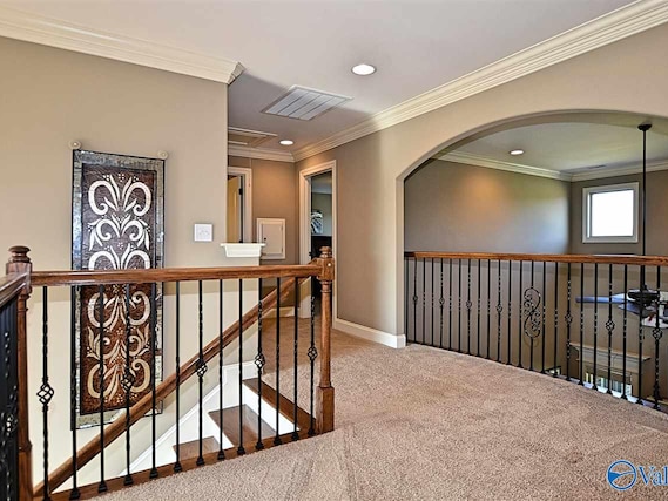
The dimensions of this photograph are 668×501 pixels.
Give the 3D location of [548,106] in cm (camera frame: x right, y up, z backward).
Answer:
(148, 100, -290)

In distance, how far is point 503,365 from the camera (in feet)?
12.0

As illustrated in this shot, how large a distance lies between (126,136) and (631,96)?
126 inches

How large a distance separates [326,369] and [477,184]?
480 centimetres

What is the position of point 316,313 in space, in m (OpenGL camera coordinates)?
(-0.27, -1.00, -6.78)

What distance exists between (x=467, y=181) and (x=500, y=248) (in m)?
1.24

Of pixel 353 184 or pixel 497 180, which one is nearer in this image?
pixel 353 184

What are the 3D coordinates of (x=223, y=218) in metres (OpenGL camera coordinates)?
(-0.85, 0.25, -3.33)

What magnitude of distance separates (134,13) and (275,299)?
1877 mm

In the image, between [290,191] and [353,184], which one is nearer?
[353,184]

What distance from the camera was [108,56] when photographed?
113 inches

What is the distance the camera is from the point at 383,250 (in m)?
4.54

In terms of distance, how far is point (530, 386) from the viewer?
10.1 ft

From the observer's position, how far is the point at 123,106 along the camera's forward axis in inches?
116

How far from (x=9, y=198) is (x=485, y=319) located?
5833 mm

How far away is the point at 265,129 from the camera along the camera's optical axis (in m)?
4.93

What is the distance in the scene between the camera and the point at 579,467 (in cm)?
197

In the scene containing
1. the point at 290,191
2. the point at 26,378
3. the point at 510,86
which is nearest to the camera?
the point at 26,378

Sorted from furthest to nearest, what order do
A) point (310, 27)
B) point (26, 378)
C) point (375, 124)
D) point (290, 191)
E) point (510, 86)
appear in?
point (290, 191), point (375, 124), point (510, 86), point (310, 27), point (26, 378)

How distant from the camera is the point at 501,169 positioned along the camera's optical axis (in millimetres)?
6585

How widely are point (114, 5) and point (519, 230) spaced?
6.19m

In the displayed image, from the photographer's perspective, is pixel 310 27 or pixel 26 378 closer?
pixel 26 378

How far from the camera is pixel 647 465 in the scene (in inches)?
78.5
